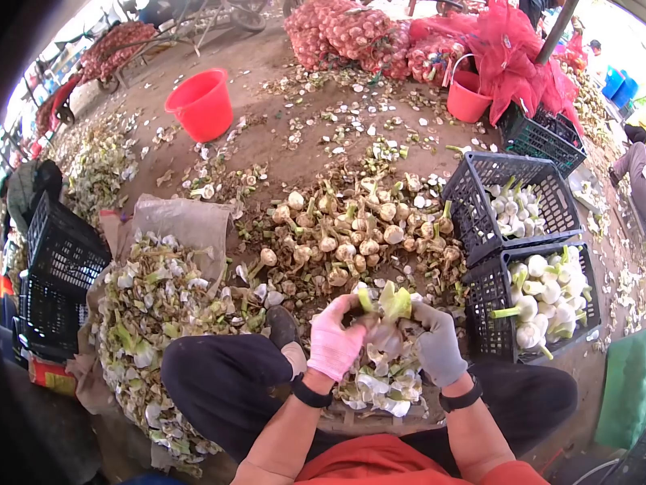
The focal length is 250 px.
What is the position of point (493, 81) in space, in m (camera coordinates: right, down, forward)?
(0.769, -0.772, 0.778)

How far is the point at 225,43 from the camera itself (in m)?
1.425

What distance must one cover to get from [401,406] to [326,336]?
446 mm

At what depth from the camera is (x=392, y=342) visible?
32.2cm

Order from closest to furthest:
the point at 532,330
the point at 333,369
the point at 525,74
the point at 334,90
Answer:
the point at 333,369
the point at 532,330
the point at 525,74
the point at 334,90

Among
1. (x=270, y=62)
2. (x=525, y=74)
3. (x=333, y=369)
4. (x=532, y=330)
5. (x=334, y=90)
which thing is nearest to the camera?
(x=333, y=369)

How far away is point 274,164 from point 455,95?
881mm

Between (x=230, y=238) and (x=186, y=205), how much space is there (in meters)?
0.216

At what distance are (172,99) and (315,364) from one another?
1.167 metres

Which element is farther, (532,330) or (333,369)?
(532,330)

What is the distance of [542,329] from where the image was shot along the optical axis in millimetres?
380

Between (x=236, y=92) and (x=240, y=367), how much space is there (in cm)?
135.4

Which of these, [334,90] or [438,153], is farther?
[334,90]

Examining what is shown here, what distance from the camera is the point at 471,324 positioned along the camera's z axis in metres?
0.635

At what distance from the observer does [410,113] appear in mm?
984

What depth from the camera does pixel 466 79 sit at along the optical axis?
0.840 meters

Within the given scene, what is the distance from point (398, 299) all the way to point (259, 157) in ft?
2.745

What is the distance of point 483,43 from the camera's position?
693 millimetres

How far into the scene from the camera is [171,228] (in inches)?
31.00

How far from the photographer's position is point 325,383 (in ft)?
0.941

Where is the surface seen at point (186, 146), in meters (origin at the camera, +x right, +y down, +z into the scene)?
(-0.693, -0.459, 1.032)

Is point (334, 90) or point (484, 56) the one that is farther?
point (334, 90)

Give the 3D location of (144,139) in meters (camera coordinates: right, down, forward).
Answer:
(-1.104, -0.596, 1.108)
